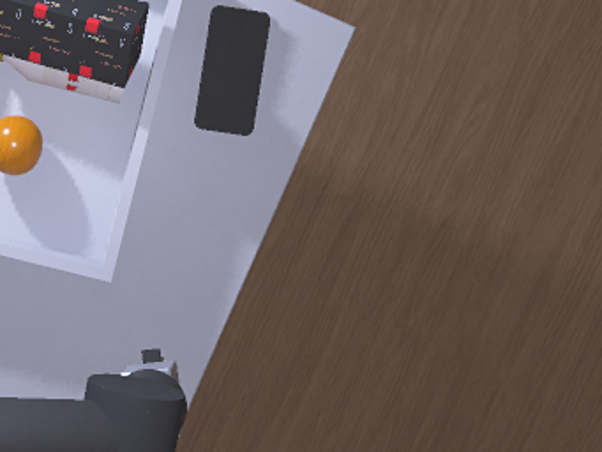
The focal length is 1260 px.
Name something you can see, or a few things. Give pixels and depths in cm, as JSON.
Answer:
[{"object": "box", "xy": [57, 23], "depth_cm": 136.7}, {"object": "phone", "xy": [232, 69], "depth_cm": 152.4}]

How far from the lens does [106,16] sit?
137.4 centimetres

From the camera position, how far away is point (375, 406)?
8.349ft

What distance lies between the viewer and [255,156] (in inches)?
60.85

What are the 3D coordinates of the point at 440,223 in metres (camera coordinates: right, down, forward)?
(0.269, -0.005, 2.535)

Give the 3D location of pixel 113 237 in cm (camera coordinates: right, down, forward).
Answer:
(-21.6, 1.3, 145.2)

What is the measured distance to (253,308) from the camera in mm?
2490

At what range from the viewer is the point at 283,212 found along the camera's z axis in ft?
8.150

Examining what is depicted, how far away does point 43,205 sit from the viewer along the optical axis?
1506mm

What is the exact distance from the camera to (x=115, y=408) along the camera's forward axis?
0.975m

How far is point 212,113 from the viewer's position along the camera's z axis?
5.003 ft
